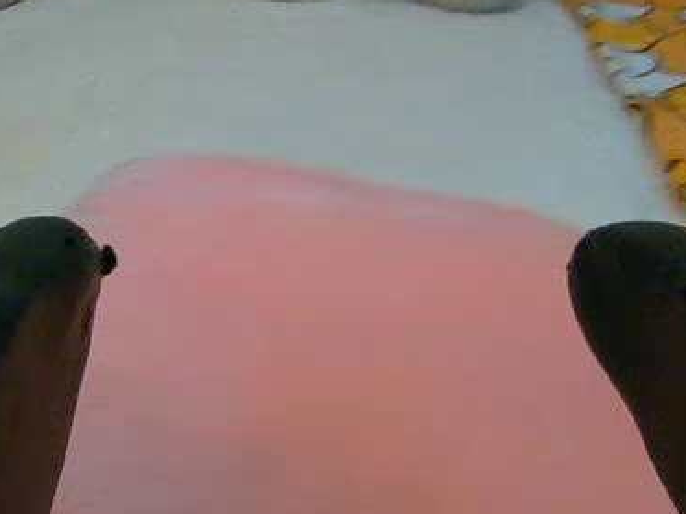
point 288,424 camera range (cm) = 18.9
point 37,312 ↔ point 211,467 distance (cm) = 11.6
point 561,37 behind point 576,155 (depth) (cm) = 28.5
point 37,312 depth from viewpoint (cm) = 7.7
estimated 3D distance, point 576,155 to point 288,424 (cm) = 52.8
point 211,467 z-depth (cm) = 18.4
